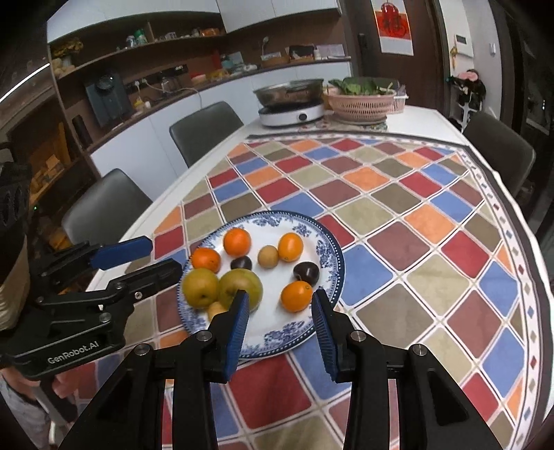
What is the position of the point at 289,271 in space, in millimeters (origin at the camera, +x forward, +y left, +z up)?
(260, -11, -40)

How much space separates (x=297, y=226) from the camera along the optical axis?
0.987 feet

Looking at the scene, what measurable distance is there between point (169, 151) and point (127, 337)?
1073mm

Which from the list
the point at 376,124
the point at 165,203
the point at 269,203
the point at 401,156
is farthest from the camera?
the point at 376,124

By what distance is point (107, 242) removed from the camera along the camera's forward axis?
2.093 ft

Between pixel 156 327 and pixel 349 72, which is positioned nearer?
pixel 156 327

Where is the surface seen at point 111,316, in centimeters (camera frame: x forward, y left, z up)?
(8.3, 9.1, -4.2)

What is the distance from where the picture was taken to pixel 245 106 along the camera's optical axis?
5.032 ft

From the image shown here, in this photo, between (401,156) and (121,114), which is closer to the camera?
(401,156)

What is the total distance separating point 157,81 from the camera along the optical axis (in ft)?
3.537

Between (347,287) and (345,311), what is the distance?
3.0 centimetres

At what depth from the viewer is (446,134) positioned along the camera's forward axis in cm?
47.4

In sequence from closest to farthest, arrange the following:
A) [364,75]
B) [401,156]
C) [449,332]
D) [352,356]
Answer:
[352,356] → [449,332] → [401,156] → [364,75]

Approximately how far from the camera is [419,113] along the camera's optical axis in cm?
64.9

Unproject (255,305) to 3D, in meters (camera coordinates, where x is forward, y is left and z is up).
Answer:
(0.216, 0.026, -0.071)

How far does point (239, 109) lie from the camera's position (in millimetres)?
1471

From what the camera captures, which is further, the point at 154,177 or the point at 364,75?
the point at 364,75

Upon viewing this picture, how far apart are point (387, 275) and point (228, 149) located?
61.2cm

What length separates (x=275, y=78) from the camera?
1495 millimetres

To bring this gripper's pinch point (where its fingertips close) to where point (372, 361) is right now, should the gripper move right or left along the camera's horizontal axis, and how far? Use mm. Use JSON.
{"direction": "right", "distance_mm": 30}

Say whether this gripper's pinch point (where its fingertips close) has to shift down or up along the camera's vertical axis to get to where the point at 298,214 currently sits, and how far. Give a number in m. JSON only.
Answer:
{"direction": "up", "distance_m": 0.072}

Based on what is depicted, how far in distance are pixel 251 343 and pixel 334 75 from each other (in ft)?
6.223

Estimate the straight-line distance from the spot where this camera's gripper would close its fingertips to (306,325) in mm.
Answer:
89

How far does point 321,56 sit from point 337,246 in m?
1.995

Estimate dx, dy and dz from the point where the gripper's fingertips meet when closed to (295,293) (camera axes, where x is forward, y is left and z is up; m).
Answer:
(0.079, -0.014, -0.018)

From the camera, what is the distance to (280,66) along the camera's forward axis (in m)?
1.408

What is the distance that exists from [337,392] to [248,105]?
193.6cm
